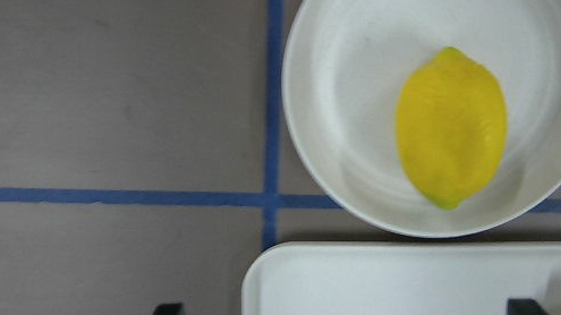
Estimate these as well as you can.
**Question:** Teleop here, how wide is the lemon near (451, 122) so I can set the jaws in inches?
**Answer:** 2.8 inches

